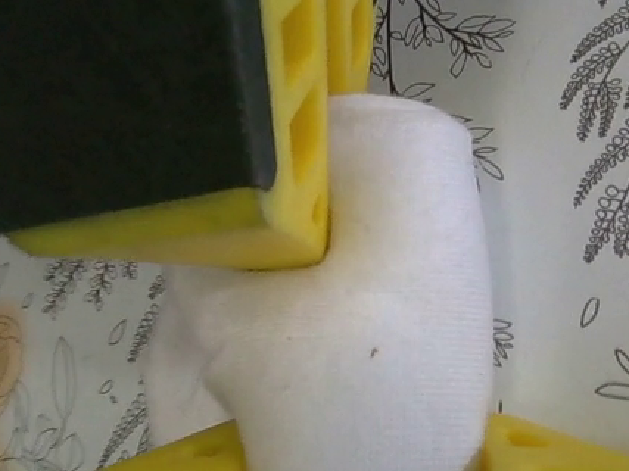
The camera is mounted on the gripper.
Q1. quick one: wrist camera frame, up or down for the fingers to point at the thick white roll at (379, 321)
A1. up

